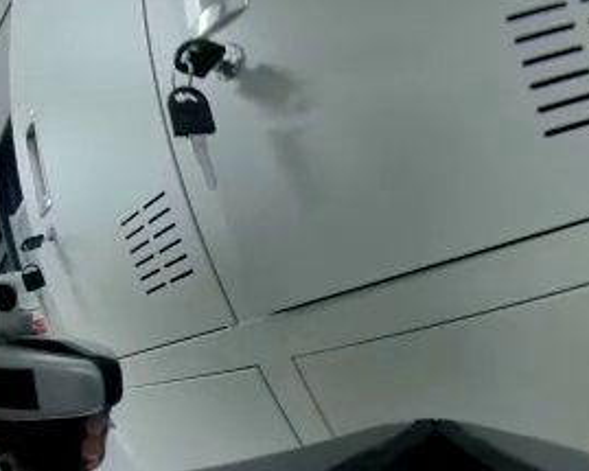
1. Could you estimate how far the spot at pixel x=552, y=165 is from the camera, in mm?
111 millimeters
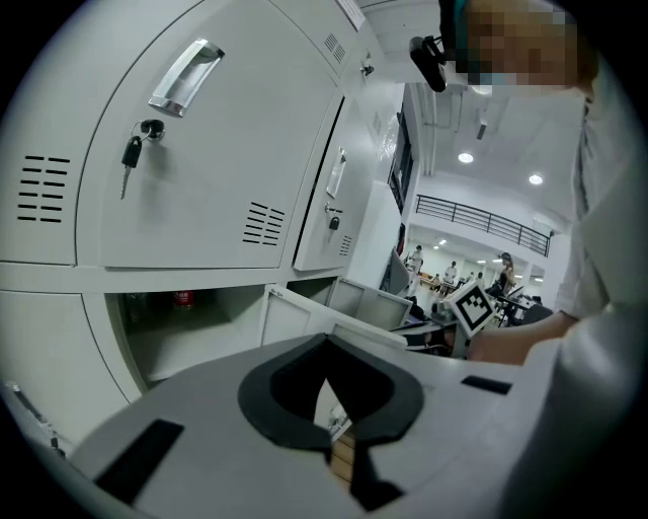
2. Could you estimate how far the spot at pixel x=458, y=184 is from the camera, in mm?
4415 millimeters
